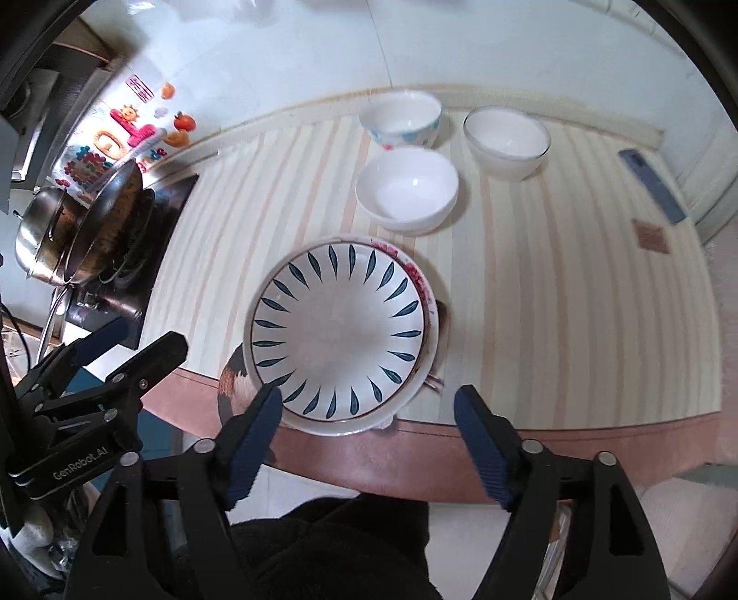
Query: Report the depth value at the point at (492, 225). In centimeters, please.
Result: ~30.1 centimeters.
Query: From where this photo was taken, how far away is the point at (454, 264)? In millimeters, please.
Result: ~300 millimeters.
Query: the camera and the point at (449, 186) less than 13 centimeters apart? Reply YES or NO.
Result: NO.
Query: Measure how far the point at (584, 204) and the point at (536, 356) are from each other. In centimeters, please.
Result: ~22.2 centimeters.
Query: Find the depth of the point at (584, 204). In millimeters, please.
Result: ~276 millimeters.
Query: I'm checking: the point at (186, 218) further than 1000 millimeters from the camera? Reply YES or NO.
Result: NO.
